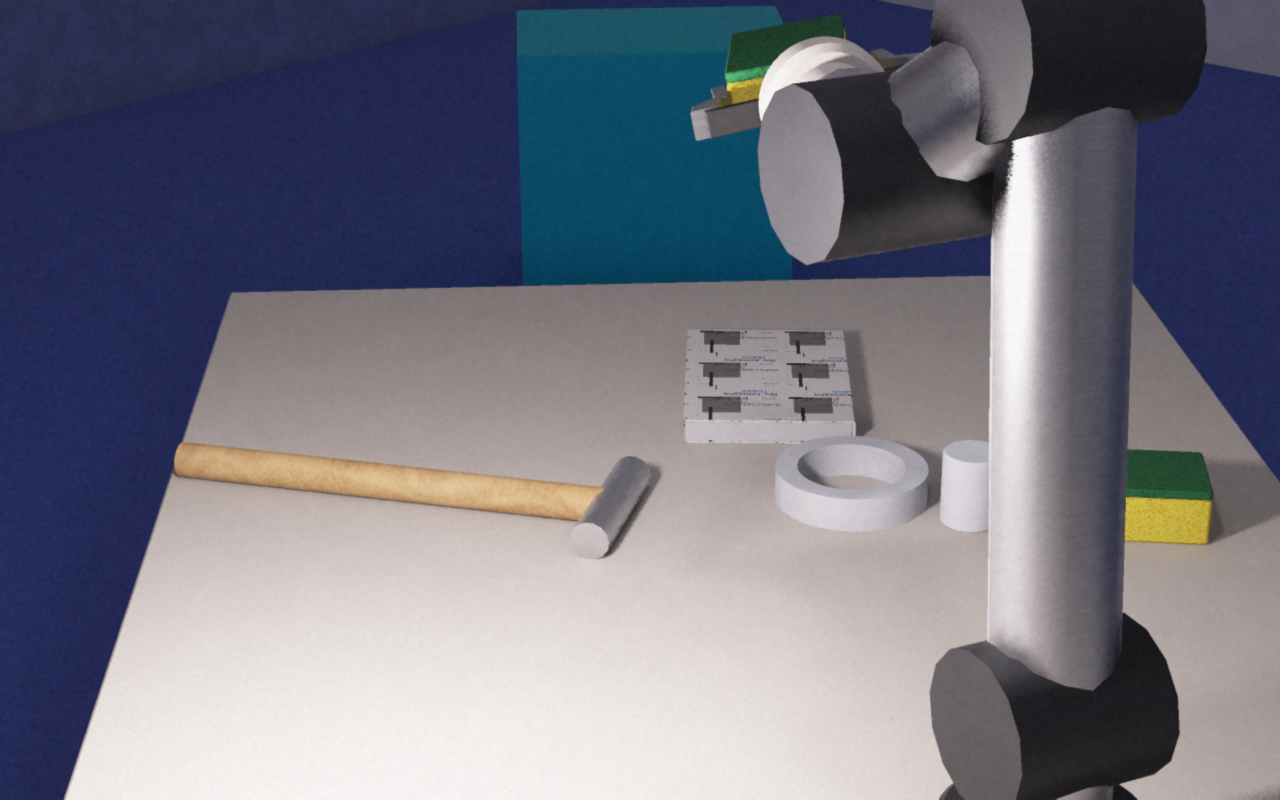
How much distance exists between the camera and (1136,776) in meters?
1.137

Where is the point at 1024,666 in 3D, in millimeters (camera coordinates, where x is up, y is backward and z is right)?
(-129, -1102, 186)

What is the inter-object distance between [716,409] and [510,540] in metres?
0.232

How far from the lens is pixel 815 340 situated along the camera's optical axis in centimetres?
182.0

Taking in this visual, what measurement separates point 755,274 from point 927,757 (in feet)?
7.850

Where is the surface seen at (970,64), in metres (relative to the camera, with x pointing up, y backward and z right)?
(0.151, -1.022, 0.148)

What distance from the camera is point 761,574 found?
1.485 meters

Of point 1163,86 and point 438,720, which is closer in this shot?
point 1163,86

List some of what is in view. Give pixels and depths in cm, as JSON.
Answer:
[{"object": "cylinder", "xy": [965, 486], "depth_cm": 152.7}, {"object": "hammer", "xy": [435, 487], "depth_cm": 156.8}]

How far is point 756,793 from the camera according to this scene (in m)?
1.246

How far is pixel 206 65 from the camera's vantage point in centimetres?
490.7

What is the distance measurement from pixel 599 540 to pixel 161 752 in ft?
1.117

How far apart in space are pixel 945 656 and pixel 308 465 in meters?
0.601

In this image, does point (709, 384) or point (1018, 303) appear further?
point (709, 384)

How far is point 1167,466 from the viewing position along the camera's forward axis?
1544mm

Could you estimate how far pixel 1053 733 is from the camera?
1.090 m

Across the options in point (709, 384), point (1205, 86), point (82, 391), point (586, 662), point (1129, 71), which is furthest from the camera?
point (1205, 86)

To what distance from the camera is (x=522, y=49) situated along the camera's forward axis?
3.505 meters
